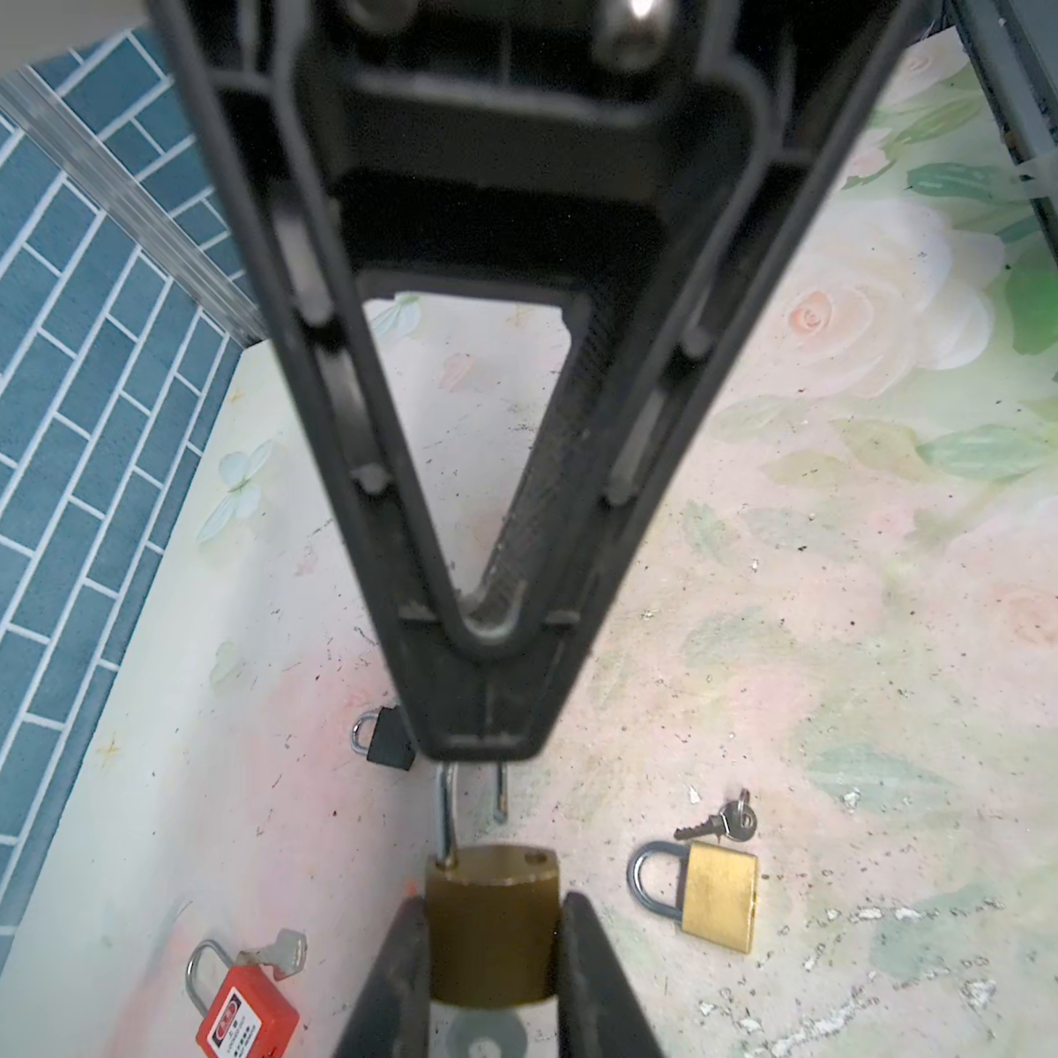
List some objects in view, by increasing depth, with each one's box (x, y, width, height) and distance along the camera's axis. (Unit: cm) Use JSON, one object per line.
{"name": "small metal key", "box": [674, 789, 84, 53], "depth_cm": 26.2}
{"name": "small metal key", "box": [233, 928, 74, 52], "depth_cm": 34.3}

